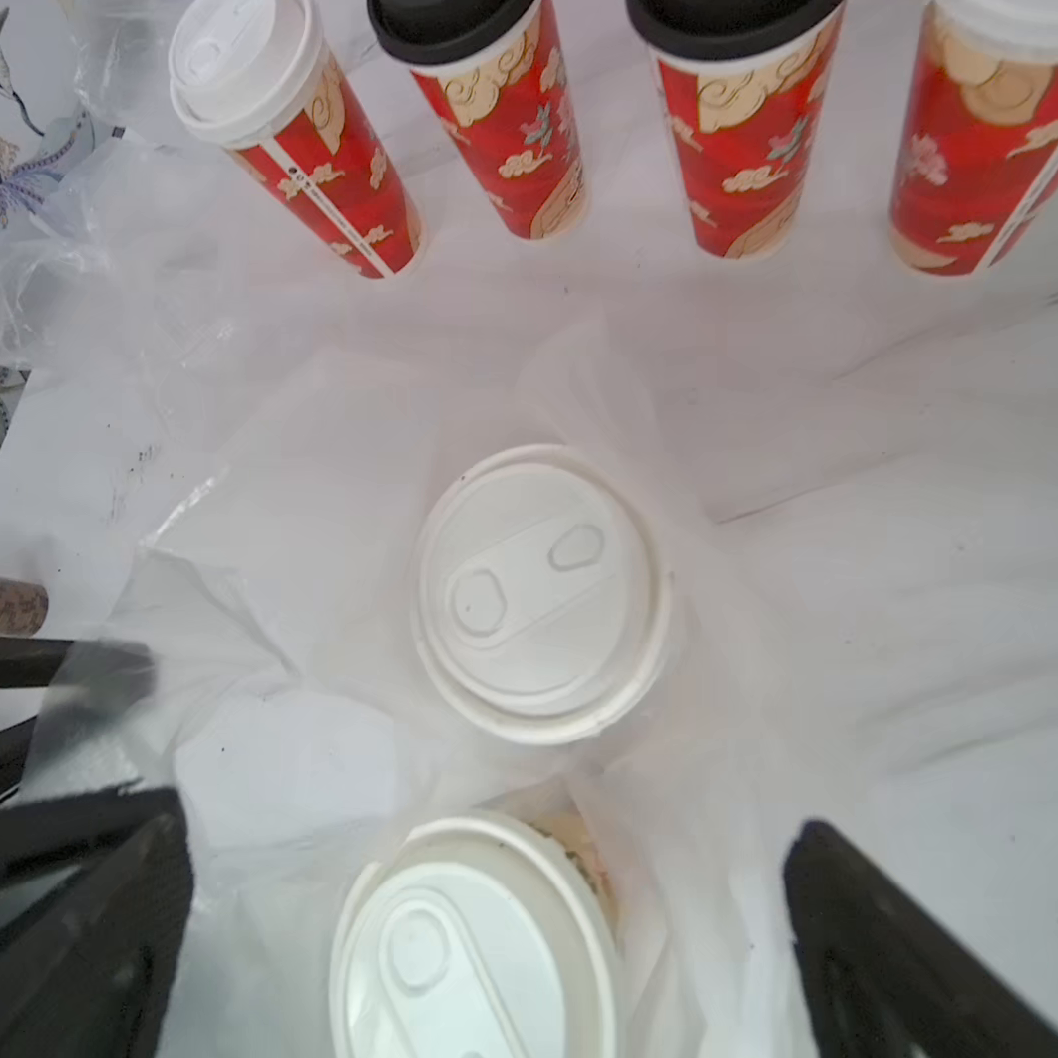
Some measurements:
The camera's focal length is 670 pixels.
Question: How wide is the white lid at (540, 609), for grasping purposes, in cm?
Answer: 8.0 centimeters

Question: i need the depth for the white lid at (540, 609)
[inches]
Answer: 7.9 inches

